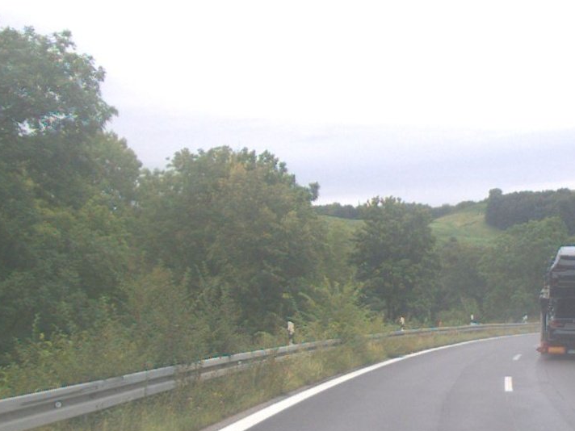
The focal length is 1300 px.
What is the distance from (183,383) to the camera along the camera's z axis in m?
17.4

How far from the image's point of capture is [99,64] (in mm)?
40878

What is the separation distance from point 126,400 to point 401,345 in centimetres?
3015

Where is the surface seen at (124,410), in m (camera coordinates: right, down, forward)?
(-1.80, 2.07, 14.71)

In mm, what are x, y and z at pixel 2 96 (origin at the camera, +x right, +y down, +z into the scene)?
(-8176, -3245, 39477)

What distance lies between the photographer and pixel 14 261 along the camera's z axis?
132 ft

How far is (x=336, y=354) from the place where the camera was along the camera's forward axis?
32031 millimetres

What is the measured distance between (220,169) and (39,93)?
2582 centimetres

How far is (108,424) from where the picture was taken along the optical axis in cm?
1387

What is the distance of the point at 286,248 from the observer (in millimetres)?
55108

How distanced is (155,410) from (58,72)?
91.1 ft

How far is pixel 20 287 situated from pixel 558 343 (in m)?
17.6

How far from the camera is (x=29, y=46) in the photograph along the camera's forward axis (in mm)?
39837

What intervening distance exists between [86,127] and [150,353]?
82.7 ft

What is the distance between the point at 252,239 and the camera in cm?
5530

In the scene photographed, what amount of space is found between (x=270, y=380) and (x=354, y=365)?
36.7 ft

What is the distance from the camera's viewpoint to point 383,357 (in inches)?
1545

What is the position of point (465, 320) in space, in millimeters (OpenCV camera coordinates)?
(10845, 6061, 78813)
